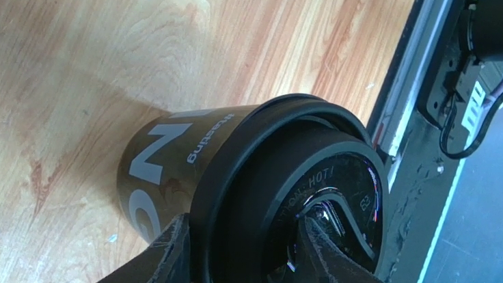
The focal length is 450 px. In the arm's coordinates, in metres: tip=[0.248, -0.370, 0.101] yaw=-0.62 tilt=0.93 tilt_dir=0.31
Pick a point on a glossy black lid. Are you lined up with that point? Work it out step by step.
Glossy black lid: at (322, 200)
Going straight down, the gripper lands at: (244, 230)
Offset right in the picture ≈ 0.018 m
Offset up in the picture ≈ 0.011 m
Picture right, in the arm's axes = (cos(yaw), sin(yaw)) = (cos(-0.62), sin(-0.62)) = (0.814, -0.581)
Picture up, in the arm's axes = (-sin(yaw), cos(yaw)) = (0.581, 0.814)
Move = offset right * picture right + offset up * picture up = 0.018 * (0.814, -0.581) + 0.011 * (0.581, 0.814) = (0.021, -0.002) m
New position = tip + move = (0.248, -0.370) + (0.021, -0.002) = (0.269, -0.372) m
Distance to move = sqrt(0.021^2 + (-0.002)^2) = 0.021 m
Lined up (within 0.02 m)? 0.021 >= 0.02, so no
